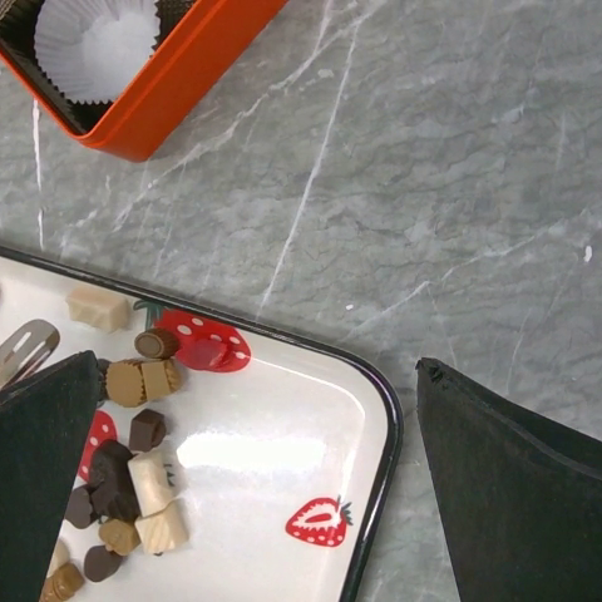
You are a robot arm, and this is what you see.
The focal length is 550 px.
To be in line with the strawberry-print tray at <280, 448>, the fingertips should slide 0.010 m to the right.
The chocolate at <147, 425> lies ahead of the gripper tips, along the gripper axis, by 0.074 m.
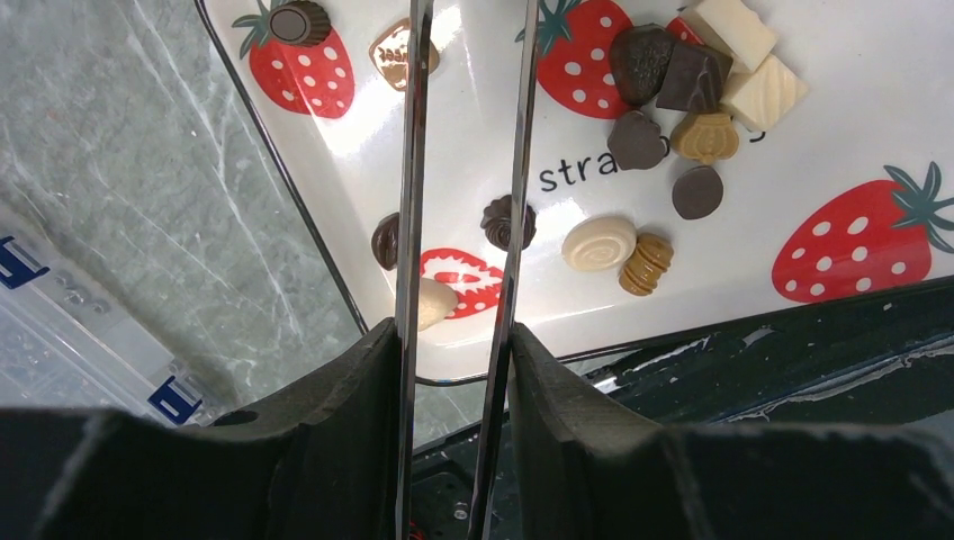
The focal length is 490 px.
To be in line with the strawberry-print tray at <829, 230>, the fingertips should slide 0.184 m to the right.
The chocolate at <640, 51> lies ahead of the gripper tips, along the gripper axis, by 0.119 m.
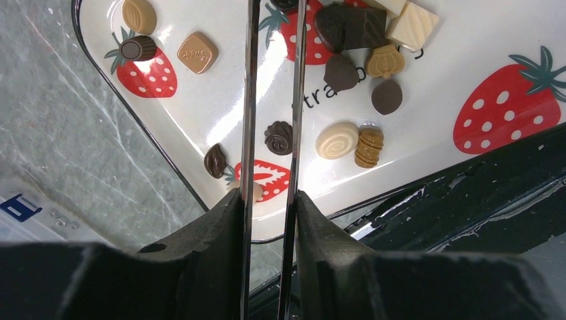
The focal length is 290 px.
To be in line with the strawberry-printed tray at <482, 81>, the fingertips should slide 0.154 m to the right.
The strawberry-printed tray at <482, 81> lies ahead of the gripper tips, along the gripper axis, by 0.102 m.
